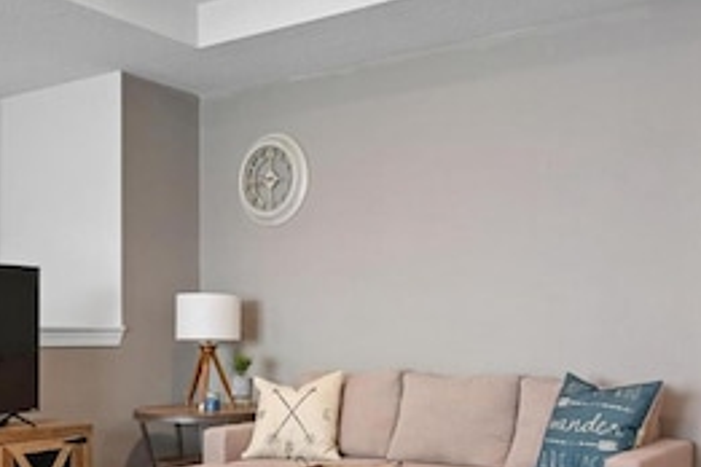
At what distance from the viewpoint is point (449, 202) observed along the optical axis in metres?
4.45

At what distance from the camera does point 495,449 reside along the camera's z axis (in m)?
3.84

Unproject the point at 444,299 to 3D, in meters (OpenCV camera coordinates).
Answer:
(0.45, 0.32, 4.42)

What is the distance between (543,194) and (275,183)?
1.59m

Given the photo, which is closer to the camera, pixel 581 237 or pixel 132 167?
pixel 581 237

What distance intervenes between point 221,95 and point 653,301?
9.05ft

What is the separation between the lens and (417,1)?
391cm

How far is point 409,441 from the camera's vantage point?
403 cm

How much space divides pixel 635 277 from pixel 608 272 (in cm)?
12

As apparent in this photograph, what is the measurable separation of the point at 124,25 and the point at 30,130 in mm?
1345

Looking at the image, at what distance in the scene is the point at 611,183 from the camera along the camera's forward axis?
3.96 meters

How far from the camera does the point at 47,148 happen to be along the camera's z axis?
17.4ft

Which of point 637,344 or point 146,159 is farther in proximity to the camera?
point 146,159

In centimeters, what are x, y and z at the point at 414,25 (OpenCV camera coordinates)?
(29, -90, 422)

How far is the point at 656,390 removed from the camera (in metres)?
3.42

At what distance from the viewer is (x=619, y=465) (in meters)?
3.05

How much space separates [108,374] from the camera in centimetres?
486

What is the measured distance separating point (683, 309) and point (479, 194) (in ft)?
3.62

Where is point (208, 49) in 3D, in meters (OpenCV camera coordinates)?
(-0.66, -0.86, 4.61)

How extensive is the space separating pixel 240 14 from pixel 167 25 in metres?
0.34

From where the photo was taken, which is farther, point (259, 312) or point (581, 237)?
point (259, 312)
